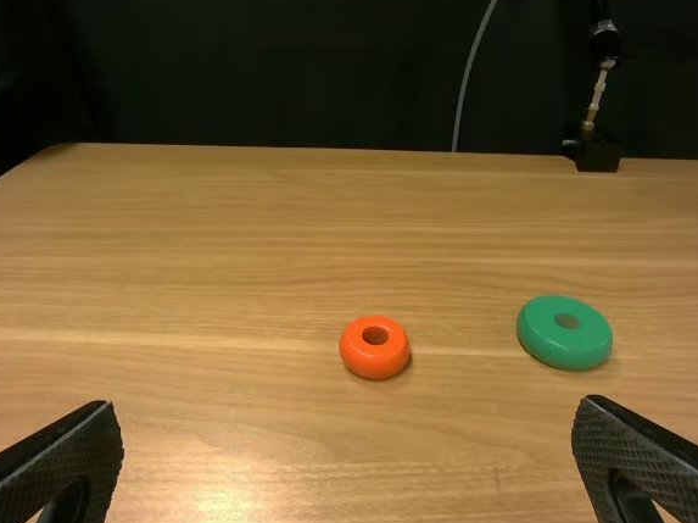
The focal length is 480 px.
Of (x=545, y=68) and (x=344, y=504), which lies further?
(x=545, y=68)

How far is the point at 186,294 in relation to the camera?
0.356 meters

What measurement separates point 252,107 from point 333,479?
560 millimetres

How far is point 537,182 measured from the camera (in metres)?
0.537

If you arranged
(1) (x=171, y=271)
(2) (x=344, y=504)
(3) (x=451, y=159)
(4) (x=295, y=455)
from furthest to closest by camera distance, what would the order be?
(3) (x=451, y=159)
(1) (x=171, y=271)
(4) (x=295, y=455)
(2) (x=344, y=504)

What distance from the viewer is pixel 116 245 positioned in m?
0.409

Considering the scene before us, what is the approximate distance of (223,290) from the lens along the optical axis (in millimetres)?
360

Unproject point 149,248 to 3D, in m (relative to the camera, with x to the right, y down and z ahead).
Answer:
(-0.172, -0.012, 0.407)

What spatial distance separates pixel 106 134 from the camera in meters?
0.704

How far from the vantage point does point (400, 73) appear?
643 mm

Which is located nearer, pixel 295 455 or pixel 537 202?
pixel 295 455

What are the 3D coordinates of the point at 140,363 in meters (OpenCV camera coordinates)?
(-0.131, 0.064, 0.297)

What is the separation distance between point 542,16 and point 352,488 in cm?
61.0

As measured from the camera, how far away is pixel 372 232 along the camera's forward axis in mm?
437

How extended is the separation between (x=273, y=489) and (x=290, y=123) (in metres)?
0.549

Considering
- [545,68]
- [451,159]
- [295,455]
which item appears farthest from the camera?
[545,68]

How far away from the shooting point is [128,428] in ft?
0.845

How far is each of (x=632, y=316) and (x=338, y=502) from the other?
25.4 centimetres

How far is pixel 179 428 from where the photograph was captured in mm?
259

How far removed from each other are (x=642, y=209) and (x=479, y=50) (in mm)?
293

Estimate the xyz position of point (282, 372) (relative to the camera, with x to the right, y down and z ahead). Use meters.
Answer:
(-0.041, 0.068, 0.295)

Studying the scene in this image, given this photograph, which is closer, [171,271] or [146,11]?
[171,271]

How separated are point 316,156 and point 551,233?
0.939 ft
